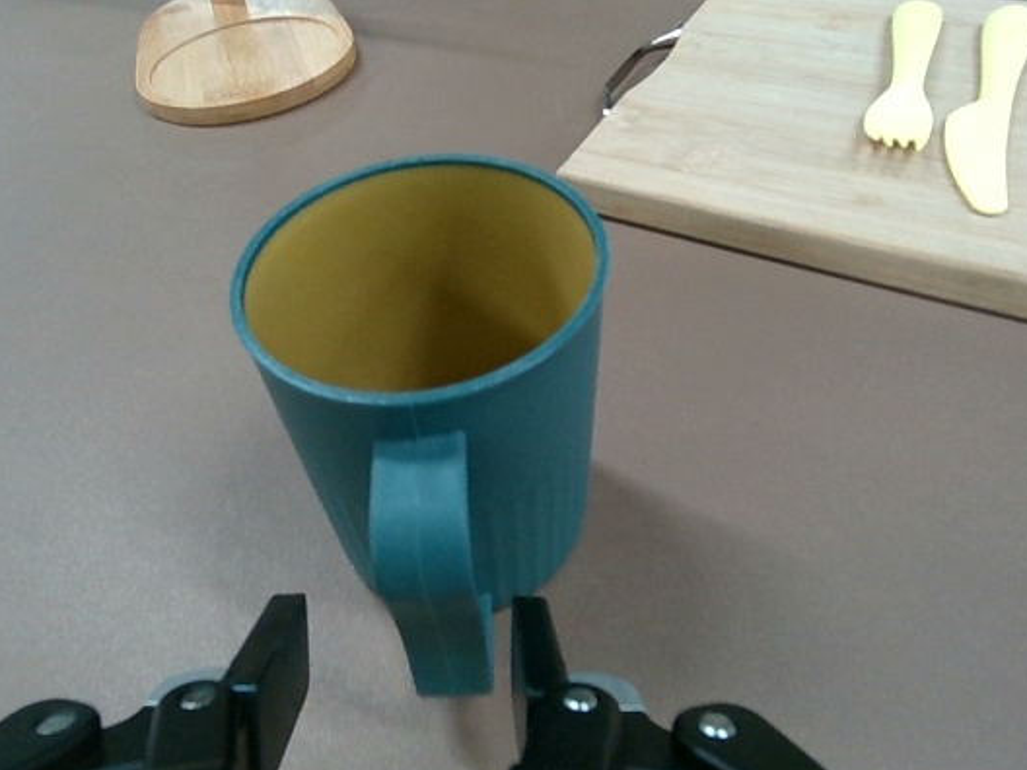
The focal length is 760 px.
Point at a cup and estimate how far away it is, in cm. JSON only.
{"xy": [419, 302], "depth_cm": 22.2}
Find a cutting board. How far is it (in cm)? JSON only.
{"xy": [740, 148], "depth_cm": 32.3}
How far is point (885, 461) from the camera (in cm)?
22.7
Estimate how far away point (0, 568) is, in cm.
23.6
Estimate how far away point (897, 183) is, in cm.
29.4
